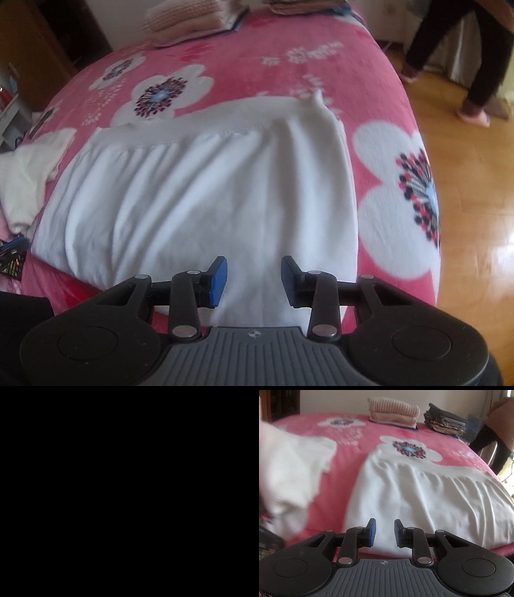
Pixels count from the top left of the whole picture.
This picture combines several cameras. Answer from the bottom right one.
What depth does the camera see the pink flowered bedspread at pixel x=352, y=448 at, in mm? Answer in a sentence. The pink flowered bedspread at pixel x=352, y=448 has a depth from the camera of 375 millimeters.
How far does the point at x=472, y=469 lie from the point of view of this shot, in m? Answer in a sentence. Relative to the camera, the point at x=472, y=469 sits at a depth of 0.380 meters.
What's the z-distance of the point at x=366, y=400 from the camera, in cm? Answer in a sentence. The camera is separated from the point at x=366, y=400 by 128.4 centimeters.
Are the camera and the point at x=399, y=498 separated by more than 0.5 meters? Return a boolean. false
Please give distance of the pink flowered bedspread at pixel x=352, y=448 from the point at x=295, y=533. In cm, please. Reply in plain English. Straight-line distance, the pink flowered bedspread at pixel x=352, y=448 to the point at x=295, y=533: 29.1 centimeters.
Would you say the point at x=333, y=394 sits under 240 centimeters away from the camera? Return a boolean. true
